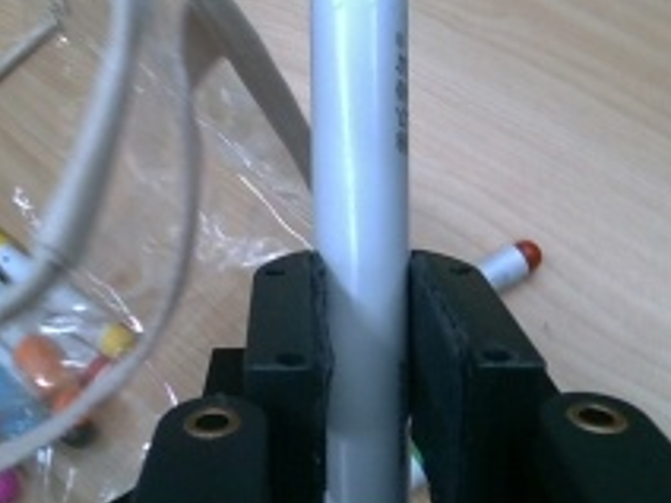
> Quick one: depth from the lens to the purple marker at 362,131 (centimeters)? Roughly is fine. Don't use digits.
eleven centimetres
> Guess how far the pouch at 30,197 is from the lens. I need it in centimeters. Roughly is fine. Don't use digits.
thirty-six centimetres
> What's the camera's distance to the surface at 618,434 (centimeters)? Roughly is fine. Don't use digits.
seven centimetres
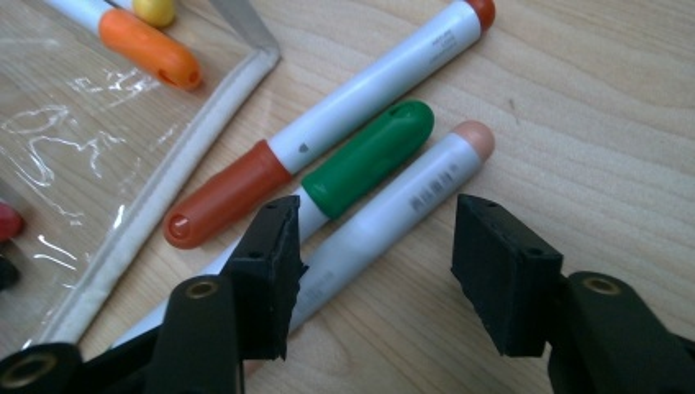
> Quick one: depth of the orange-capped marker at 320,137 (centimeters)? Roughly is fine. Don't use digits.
twelve centimetres
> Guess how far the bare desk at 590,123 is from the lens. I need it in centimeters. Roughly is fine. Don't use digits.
twelve centimetres
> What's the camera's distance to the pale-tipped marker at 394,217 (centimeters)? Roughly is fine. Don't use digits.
eleven centimetres
